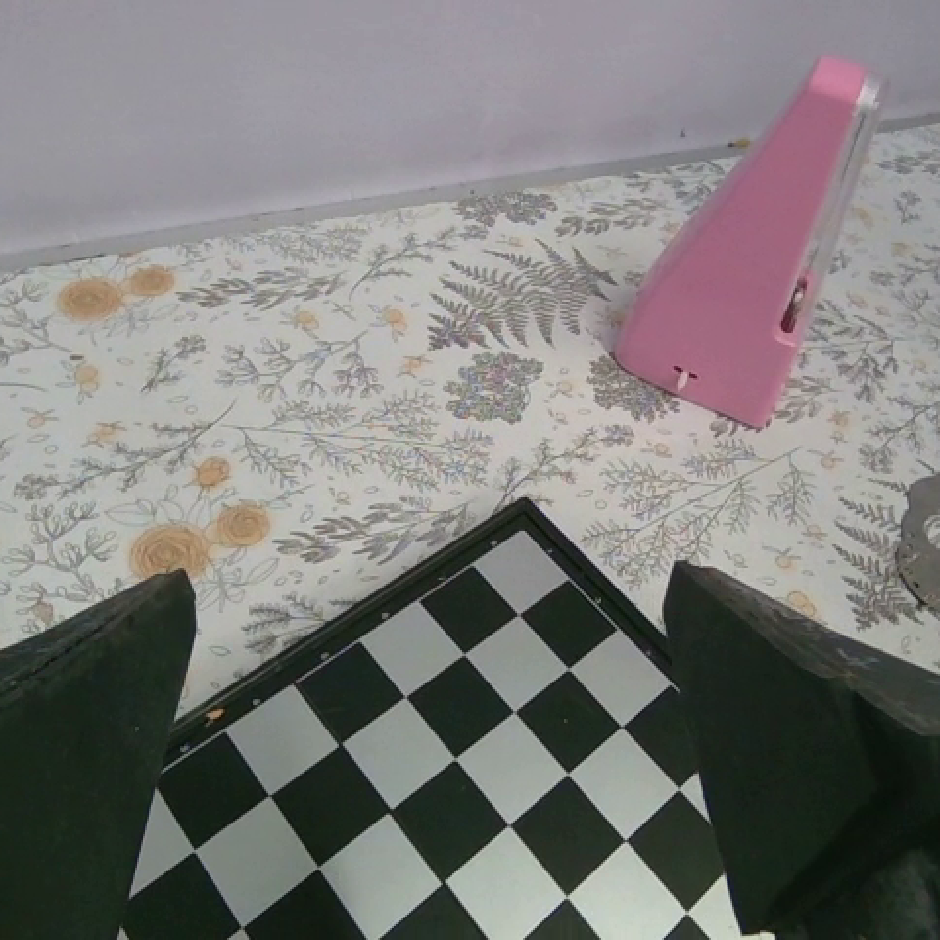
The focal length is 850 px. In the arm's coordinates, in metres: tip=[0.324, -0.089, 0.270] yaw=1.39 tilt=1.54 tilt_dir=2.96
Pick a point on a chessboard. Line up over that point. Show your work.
Chessboard: pixel (427, 784)
Where the gripper would land: (373, 889)
Gap right in the image ≈ 0.022 m
Gap up in the image ≈ 0.043 m
Image right, in the arm's axes = (cos(yaw), sin(yaw)) = (cos(1.39), sin(1.39)) = (0.180, 0.984)
Image up, in the arm's axes = (-sin(yaw), cos(yaw)) = (-0.984, 0.180)
Move = gap right * image right + gap up * image up = 0.022 * (0.180, 0.984) + 0.043 * (-0.984, 0.180) = (-0.038, 0.029) m
Target = tip + move = (0.324, -0.089) + (-0.038, 0.029) = (0.286, -0.060) m
Distance to move = sqrt((-0.038)^2 + 0.029^2) = 0.048 m
Lined up to begin with (within 0.02 m)? 0.048 >= 0.02, so no
